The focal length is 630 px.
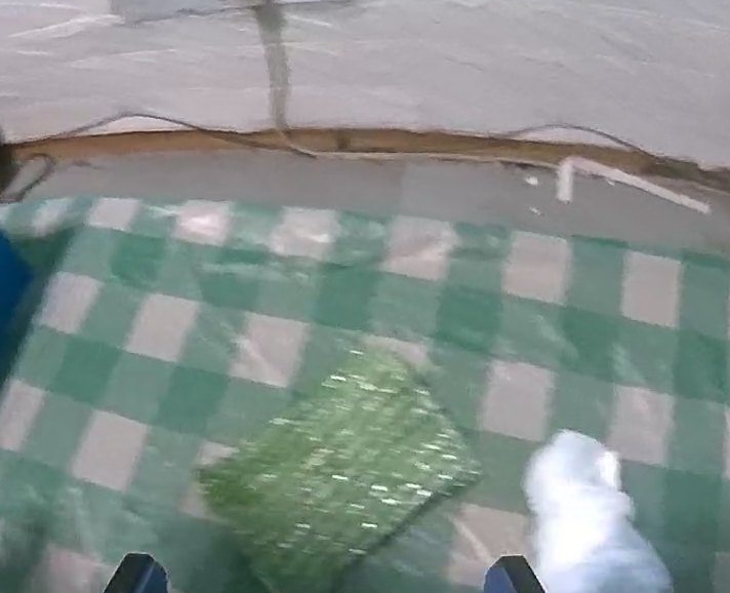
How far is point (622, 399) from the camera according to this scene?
27.4cm

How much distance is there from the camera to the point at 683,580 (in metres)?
0.23

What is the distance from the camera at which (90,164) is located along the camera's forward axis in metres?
1.02

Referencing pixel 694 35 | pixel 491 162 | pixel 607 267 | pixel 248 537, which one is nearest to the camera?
pixel 248 537

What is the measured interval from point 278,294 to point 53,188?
0.86 metres

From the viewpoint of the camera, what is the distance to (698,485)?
248 mm

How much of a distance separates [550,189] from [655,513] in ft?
2.21

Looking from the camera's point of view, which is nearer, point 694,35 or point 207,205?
point 207,205

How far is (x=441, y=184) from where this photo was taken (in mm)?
881

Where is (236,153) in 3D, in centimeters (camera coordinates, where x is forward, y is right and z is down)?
(97.0, -19.8, -23.0)

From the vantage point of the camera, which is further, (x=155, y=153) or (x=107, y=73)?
(x=155, y=153)

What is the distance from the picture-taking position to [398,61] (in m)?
0.81

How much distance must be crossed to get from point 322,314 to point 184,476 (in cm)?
10.2

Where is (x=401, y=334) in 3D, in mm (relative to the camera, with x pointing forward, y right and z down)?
(301, 17, 18)

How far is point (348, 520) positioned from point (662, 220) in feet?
2.42

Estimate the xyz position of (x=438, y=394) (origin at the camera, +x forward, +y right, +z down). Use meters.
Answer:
(0.283, 0.033, 0.044)

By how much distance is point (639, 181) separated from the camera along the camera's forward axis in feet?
2.77

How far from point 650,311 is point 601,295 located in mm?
26

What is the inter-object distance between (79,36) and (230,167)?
1.054ft

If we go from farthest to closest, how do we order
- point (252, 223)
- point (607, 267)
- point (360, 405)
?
point (252, 223) > point (607, 267) > point (360, 405)

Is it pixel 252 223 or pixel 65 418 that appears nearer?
pixel 65 418

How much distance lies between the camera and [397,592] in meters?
0.24

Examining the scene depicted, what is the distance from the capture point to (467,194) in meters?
0.86
